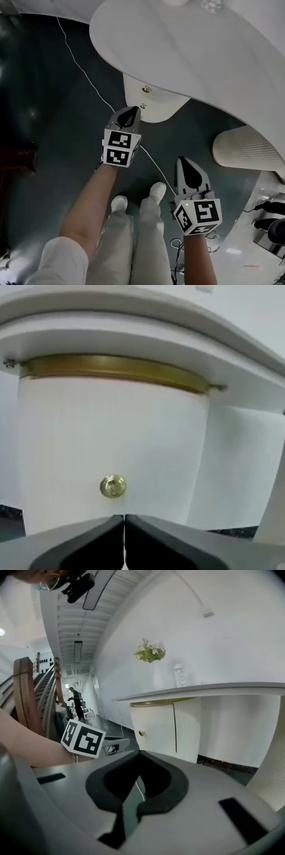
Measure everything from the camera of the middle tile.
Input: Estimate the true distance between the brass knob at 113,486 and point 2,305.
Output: 0.195 m
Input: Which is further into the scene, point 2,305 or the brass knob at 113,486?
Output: the brass knob at 113,486
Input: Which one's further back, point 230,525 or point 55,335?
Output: point 230,525
